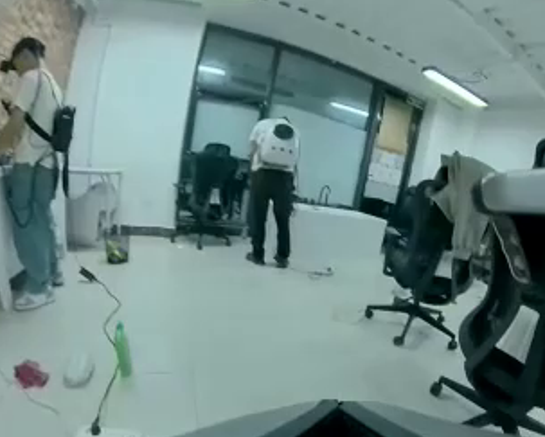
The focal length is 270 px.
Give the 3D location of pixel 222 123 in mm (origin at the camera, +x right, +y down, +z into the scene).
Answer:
(-626, -1161, 3357)

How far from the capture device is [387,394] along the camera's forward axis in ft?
3.005

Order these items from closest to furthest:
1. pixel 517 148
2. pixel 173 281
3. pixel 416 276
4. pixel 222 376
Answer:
pixel 222 376, pixel 416 276, pixel 173 281, pixel 517 148

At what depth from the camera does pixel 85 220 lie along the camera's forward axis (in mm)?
2428

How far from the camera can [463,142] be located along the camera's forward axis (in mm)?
3620

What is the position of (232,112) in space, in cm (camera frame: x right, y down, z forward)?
(-50.4, -130.1, 336.5)

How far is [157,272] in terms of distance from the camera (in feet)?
6.820

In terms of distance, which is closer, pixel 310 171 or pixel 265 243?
pixel 265 243

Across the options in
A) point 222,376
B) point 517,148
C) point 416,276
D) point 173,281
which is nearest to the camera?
point 222,376

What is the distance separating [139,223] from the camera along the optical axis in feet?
9.982

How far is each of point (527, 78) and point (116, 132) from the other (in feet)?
14.735

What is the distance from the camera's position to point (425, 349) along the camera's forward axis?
1257mm

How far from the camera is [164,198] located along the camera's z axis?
10.106ft

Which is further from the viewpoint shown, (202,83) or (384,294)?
(202,83)

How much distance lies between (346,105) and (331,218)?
6.035ft

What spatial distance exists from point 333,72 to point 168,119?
7.264ft

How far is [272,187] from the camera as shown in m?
2.470

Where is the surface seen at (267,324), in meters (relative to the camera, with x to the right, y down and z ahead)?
(-0.046, 0.602, 1.482)

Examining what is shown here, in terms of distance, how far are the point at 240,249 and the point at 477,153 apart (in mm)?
3661

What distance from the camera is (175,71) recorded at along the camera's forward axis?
2.878 metres

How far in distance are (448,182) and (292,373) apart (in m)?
1.165

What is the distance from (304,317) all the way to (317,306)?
0.190 meters

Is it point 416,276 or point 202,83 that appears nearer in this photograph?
point 416,276
